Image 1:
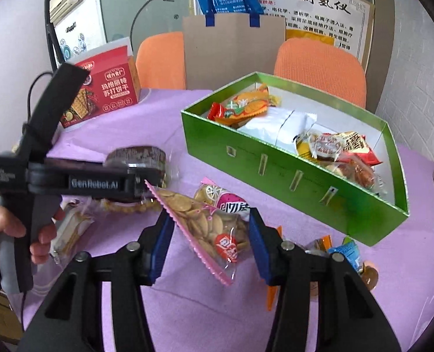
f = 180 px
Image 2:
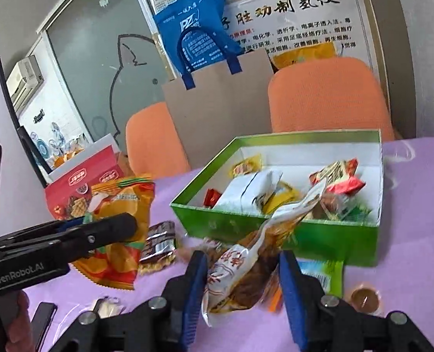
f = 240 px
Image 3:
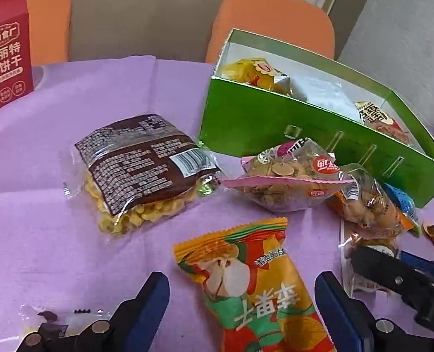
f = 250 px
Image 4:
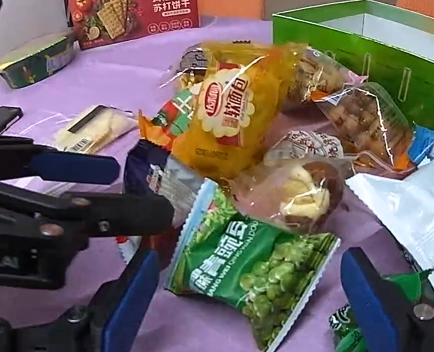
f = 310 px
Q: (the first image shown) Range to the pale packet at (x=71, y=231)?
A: 151mm
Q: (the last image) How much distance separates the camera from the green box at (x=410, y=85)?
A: 193mm
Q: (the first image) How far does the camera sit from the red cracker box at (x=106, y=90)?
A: 322mm
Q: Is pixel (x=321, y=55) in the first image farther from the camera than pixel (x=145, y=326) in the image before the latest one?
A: yes
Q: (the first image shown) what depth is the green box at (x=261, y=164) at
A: 174mm
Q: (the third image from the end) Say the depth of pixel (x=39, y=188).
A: 718mm
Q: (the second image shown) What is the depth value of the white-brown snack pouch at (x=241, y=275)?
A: 121mm
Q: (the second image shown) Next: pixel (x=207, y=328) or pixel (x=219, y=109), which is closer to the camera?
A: pixel (x=207, y=328)
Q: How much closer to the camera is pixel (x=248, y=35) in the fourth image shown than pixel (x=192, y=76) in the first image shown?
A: 280mm
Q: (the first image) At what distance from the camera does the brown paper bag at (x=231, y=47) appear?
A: 568mm
